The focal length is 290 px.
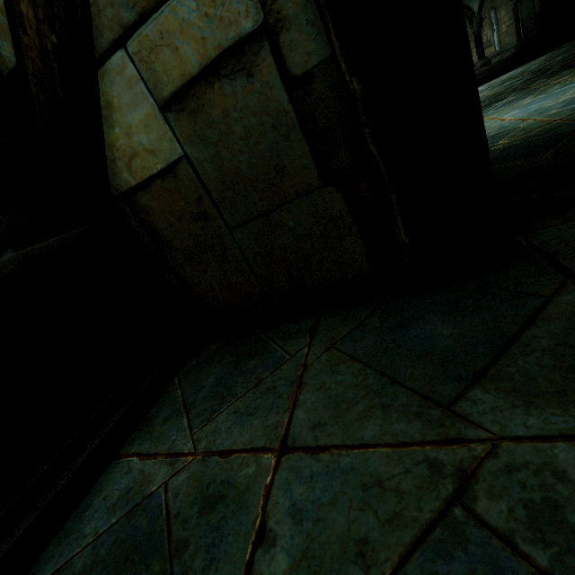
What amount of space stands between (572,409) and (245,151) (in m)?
1.28

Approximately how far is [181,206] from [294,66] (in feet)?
2.55

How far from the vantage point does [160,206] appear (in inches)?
57.0

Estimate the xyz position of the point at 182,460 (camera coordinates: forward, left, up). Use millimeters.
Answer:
(944, 344, -568)

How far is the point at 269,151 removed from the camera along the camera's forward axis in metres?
1.19

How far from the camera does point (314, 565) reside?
551mm

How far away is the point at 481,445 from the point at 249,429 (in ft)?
2.09

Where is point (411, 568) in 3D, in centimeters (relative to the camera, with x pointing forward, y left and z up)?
(49, -21, -48)

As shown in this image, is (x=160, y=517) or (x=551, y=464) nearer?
(x=551, y=464)

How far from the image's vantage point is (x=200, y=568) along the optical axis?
638 millimetres

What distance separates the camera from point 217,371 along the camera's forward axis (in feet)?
4.35

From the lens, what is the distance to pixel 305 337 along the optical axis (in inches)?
48.8

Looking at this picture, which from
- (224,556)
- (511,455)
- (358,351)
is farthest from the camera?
(358,351)

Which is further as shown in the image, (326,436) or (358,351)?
(358,351)

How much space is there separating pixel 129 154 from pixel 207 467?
53.5 inches

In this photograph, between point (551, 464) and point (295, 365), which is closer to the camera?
point (551, 464)

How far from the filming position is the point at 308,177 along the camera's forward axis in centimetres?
120

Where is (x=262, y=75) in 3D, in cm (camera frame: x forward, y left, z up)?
(106, 9, 79)

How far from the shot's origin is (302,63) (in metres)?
1.02

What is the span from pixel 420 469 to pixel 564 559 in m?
0.22

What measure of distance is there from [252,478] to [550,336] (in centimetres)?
86

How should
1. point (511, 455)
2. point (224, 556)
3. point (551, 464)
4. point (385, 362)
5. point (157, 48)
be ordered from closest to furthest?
point (551, 464) → point (511, 455) → point (224, 556) → point (385, 362) → point (157, 48)

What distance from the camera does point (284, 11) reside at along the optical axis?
0.96 meters
